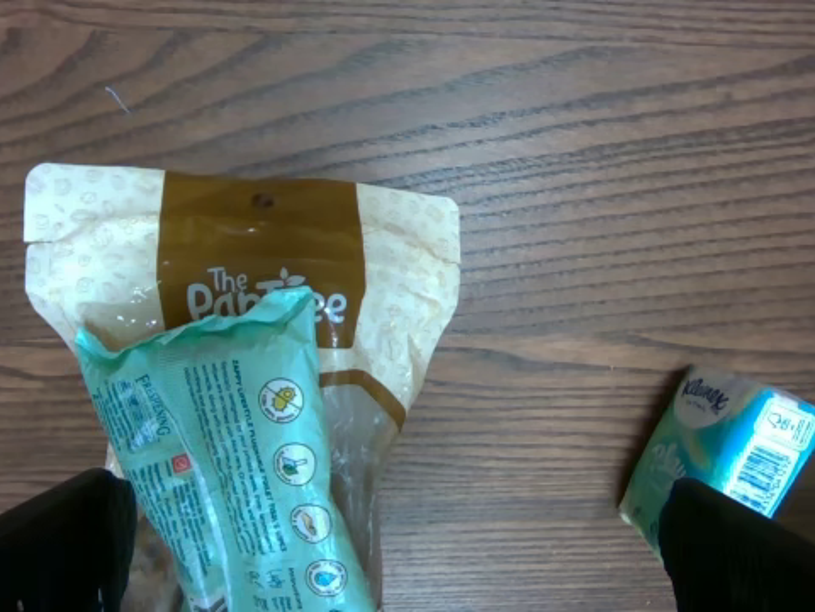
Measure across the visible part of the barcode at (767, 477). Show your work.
Real span ≈ 1.5 cm
Endpoints: (743, 464), (783, 486)
Span in pixels = √((783 - 743)² + (486 - 464)²) = 46 px
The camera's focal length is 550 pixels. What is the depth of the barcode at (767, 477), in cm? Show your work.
Depth = focal length · real span / span in pixels = 550 · 1.5 / 46 = 17.9 cm
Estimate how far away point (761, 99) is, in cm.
23.3
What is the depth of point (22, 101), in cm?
20.9
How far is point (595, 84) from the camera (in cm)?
22.7
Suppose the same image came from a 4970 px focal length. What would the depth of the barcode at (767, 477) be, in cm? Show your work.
Depth = focal length · real span / span in pixels = 4970 · 1.5 / 46 = 162.1 cm
